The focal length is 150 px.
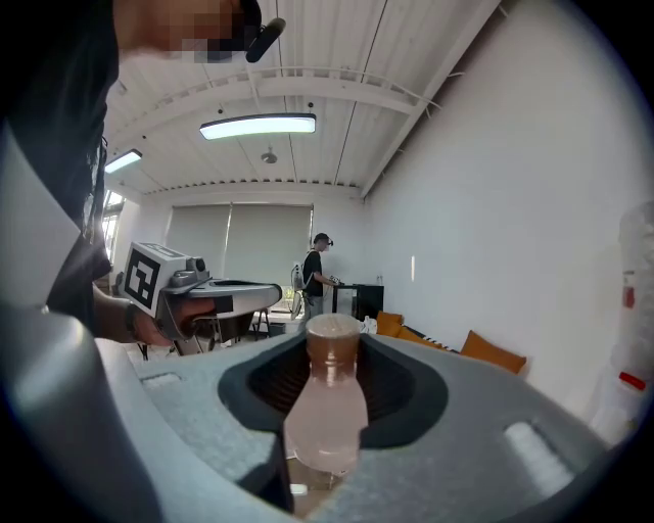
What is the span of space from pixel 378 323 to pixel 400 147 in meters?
2.377

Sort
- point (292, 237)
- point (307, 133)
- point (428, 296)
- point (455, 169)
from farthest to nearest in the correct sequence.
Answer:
point (292, 237), point (307, 133), point (428, 296), point (455, 169)

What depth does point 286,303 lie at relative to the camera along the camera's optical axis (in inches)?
117.21

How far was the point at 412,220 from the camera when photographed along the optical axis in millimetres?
1602

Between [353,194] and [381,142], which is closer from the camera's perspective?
[381,142]

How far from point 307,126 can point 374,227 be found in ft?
6.302

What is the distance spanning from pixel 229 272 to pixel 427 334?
350.9 cm

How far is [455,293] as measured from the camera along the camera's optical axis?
98.4cm

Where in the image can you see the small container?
(328, 408)

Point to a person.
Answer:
(317, 267)

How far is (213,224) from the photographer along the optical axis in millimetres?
2931

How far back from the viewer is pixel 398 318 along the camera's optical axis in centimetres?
165.0

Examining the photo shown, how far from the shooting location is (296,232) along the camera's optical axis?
10.128 ft

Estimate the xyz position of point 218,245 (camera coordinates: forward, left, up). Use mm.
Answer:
(2912, 2465, 303)

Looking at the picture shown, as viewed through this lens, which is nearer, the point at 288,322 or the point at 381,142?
the point at 381,142

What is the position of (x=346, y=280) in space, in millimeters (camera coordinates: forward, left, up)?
(2916, -308, -402)

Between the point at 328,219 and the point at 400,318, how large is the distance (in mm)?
2211

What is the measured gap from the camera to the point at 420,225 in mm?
1455

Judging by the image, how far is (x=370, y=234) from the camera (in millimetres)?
2855
